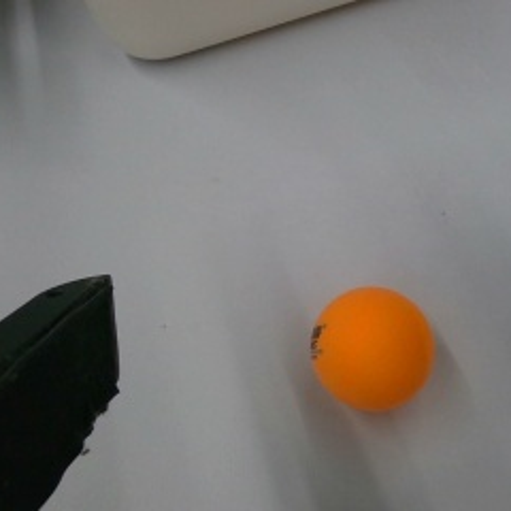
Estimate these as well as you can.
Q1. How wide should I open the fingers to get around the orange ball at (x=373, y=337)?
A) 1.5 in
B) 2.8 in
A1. A

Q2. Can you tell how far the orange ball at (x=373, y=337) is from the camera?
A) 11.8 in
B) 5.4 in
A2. B

